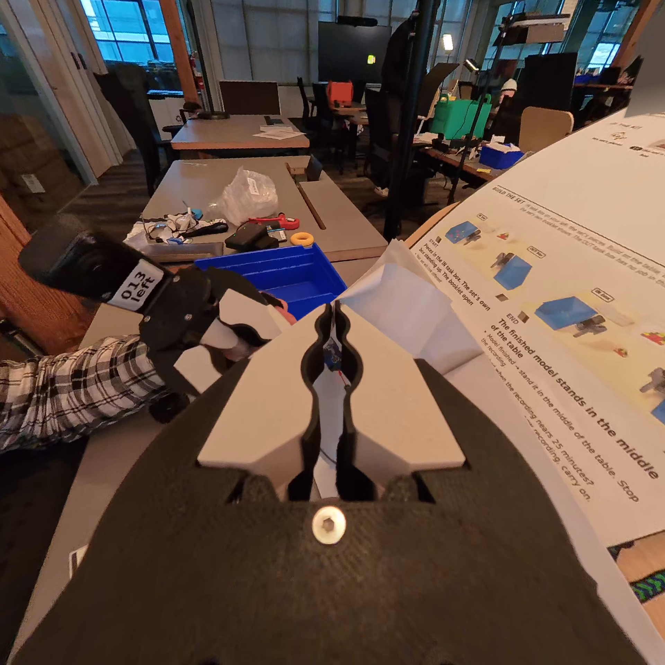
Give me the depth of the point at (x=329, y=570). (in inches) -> The point at (x=329, y=570) sits about 1.7 inches away.
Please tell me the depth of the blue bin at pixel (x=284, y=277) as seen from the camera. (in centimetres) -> It's about 70.2 centimetres away.
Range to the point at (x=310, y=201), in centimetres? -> Approximately 109.5 centimetres.
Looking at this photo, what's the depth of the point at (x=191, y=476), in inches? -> Looks like 2.4 inches.
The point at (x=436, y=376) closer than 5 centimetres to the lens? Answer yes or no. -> No
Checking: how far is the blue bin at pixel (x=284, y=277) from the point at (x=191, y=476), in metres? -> That's roughly 0.669 metres.
